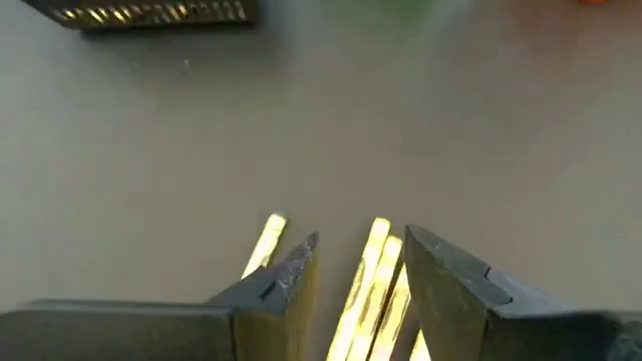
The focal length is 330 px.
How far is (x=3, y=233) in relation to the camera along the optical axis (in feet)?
0.574

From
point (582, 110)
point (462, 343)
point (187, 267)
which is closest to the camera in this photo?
point (462, 343)

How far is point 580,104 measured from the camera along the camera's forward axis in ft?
0.631

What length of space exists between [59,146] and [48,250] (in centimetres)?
6.1

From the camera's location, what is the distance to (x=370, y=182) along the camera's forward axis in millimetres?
180

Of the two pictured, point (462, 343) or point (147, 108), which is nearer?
point (462, 343)

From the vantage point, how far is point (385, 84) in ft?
0.653

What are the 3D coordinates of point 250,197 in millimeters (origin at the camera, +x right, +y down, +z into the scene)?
(-41, 7, 179)

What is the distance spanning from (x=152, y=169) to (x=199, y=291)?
0.243 ft

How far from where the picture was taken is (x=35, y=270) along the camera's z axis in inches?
6.64

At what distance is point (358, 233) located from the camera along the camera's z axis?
172mm

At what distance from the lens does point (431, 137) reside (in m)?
0.188

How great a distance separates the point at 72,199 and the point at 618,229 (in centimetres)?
29.7

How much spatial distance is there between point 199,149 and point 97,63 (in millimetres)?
96

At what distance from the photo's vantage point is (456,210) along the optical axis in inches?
6.88

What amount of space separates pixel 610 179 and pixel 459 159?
0.083 m

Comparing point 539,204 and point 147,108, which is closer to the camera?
point 539,204

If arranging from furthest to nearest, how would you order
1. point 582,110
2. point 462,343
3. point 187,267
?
point 582,110 → point 187,267 → point 462,343

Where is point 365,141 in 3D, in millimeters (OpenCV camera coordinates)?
(24, -24, 188)

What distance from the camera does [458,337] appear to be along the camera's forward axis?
0.068 m

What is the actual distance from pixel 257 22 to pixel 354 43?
0.067m

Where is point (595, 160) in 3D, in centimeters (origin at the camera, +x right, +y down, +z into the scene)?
(15.3, -1.3, 18.2)
